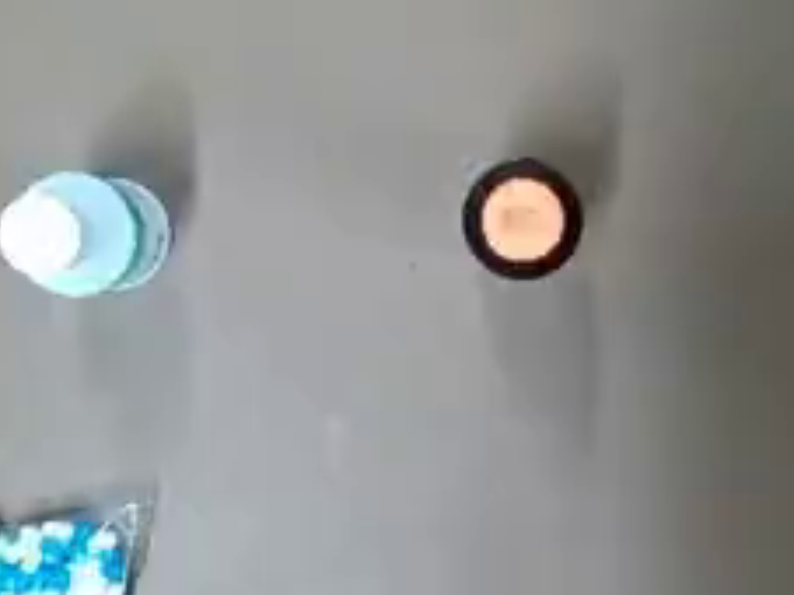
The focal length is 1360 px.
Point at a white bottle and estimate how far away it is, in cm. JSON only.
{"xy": [78, 232], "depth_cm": 47.5}
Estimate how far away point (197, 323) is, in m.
0.57
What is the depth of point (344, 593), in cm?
58.7
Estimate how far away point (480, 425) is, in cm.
57.9
